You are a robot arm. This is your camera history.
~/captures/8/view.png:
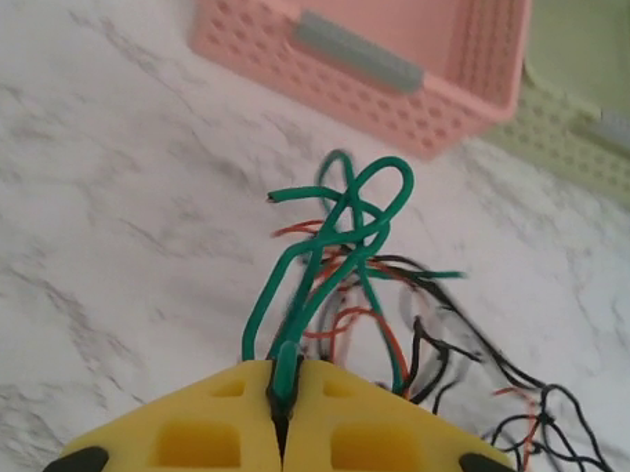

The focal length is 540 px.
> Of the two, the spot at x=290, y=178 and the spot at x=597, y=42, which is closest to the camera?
The spot at x=290, y=178
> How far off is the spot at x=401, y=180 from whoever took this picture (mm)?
391 millimeters
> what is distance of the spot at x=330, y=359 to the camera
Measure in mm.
321 millimeters
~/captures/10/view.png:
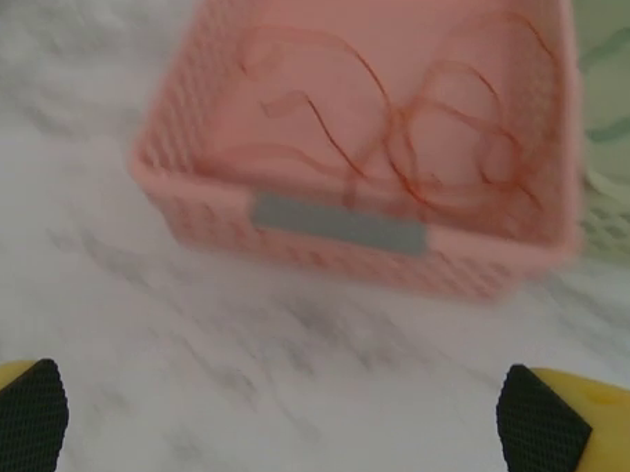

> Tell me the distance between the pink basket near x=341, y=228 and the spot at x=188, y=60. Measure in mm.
139 millimeters
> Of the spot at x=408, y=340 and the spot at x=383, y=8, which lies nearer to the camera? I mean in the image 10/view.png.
The spot at x=408, y=340
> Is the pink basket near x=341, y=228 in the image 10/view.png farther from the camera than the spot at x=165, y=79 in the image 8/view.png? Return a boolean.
False
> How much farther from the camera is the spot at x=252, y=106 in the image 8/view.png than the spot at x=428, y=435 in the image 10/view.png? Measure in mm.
85 millimeters
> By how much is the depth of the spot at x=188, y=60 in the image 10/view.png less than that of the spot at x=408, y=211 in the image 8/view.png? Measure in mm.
86 millimeters
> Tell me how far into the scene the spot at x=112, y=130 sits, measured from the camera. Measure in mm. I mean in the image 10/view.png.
362 millimeters
